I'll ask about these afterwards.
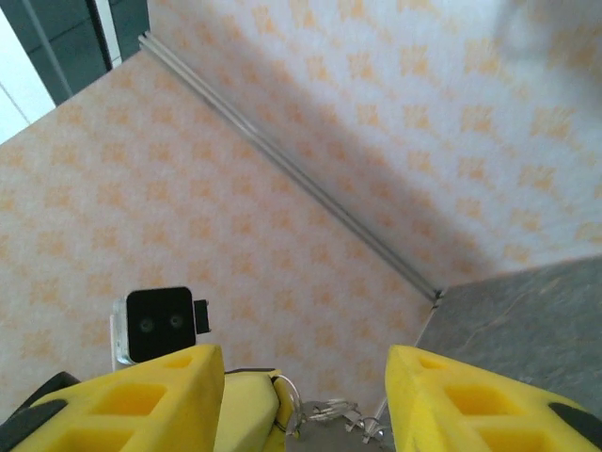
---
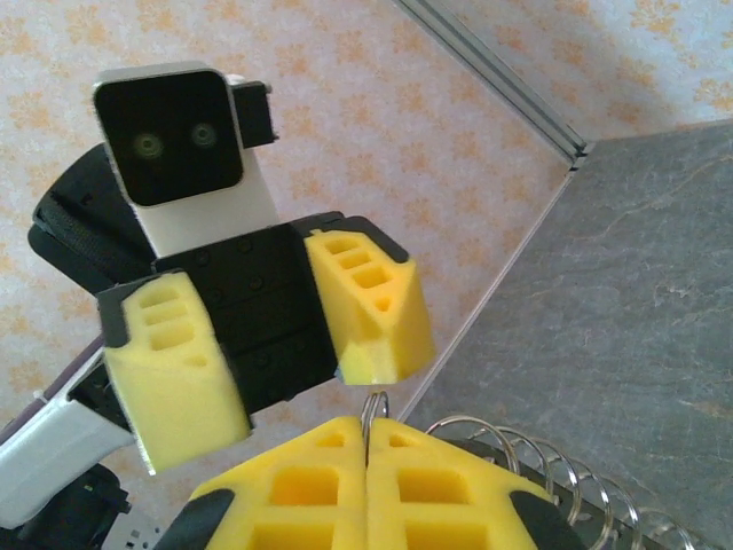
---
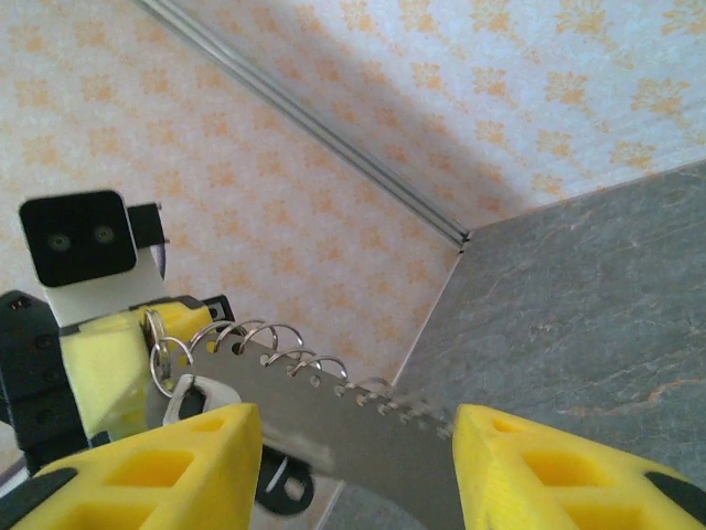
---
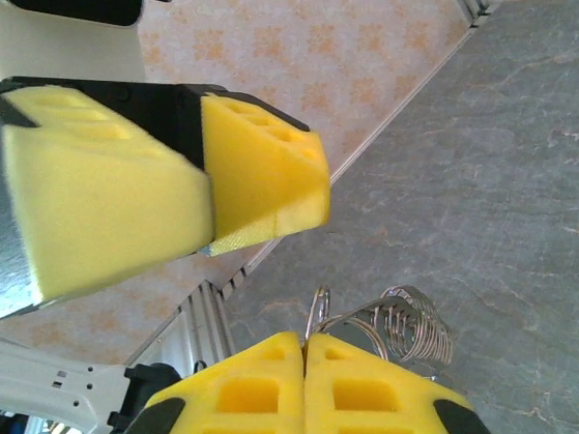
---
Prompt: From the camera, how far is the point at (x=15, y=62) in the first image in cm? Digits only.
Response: 201.7

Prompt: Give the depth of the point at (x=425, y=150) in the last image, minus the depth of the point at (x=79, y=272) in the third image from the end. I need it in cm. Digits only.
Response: 33.7

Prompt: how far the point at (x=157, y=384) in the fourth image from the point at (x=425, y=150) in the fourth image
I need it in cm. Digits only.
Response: 45.6

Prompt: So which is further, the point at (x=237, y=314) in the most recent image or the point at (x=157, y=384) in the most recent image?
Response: point at (x=237, y=314) in the most recent image

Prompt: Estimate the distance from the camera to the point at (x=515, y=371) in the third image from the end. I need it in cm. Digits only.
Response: 58.3

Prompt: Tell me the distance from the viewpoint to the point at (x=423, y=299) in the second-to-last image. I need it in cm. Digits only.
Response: 91.9

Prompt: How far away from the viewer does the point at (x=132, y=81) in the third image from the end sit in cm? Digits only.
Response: 13.9

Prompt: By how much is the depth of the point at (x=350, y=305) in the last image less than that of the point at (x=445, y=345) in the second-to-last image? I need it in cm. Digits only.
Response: 20.9

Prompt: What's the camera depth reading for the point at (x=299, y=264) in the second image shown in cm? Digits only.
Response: 17.7

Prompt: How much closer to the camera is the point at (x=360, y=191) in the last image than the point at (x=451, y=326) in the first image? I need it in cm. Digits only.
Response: 12.2

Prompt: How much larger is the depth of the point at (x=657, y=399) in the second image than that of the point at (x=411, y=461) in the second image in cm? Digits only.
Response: 33.5

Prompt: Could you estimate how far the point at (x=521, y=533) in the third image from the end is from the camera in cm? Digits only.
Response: 5.4

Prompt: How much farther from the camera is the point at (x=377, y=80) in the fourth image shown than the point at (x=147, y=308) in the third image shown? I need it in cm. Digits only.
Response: 55.9

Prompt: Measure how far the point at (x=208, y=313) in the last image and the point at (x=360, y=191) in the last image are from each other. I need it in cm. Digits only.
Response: 34.0

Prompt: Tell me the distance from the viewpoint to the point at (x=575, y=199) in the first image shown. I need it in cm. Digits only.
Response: 52.6

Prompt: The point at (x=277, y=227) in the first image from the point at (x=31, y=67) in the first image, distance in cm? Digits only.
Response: 218.6

